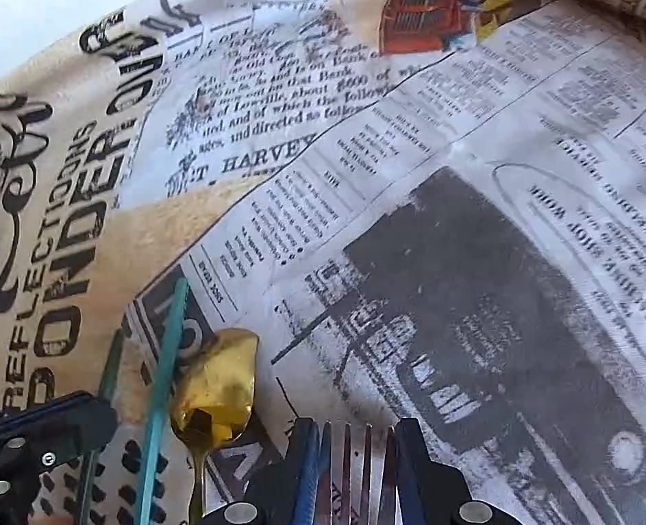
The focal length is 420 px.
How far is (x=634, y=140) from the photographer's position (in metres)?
0.14

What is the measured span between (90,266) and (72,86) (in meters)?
0.20

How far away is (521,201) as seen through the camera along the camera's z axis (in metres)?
0.14

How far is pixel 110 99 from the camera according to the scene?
28.1 cm

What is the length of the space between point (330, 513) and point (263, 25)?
0.29 metres

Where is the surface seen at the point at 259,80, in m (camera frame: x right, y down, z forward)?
(-0.037, -0.105, 0.226)

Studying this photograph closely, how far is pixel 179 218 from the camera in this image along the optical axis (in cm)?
19.2

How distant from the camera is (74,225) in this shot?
22.2 centimetres

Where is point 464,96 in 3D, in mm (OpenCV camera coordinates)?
(63, -78, 177)

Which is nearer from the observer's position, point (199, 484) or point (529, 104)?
point (199, 484)

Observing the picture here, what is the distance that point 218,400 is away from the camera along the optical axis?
0.455ft

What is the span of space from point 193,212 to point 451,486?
0.16 metres

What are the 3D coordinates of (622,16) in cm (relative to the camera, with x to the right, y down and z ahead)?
(17.7, -16.3, 18.0)

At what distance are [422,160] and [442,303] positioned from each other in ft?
0.21

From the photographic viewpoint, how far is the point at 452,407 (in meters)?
0.12

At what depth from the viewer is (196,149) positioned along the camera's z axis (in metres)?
0.21

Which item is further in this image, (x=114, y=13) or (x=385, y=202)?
(x=114, y=13)

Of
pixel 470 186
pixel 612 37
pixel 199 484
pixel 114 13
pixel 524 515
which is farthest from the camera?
pixel 114 13

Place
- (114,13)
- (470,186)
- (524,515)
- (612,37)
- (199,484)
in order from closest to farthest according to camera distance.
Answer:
(524,515)
(199,484)
(470,186)
(612,37)
(114,13)

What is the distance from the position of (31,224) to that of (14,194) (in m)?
0.07

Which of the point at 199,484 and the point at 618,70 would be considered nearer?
the point at 199,484

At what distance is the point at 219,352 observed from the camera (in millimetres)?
152

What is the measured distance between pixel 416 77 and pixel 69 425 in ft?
0.69
